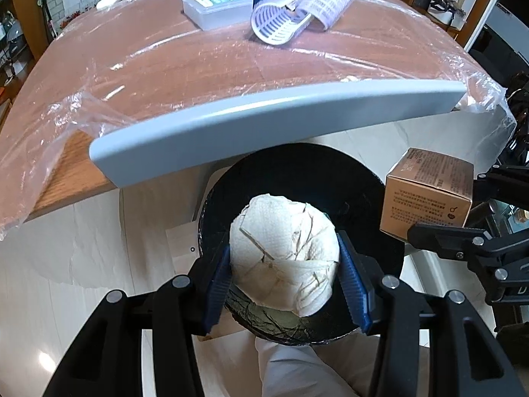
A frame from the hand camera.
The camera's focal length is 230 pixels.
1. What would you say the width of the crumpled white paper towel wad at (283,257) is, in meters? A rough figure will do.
0.05 meters
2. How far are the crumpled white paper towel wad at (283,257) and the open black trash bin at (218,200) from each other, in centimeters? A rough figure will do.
17 centimeters
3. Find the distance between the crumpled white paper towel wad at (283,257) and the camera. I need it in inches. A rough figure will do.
4 inches
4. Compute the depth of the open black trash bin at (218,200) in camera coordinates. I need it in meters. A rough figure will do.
0.26 meters
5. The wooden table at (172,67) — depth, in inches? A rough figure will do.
6 inches
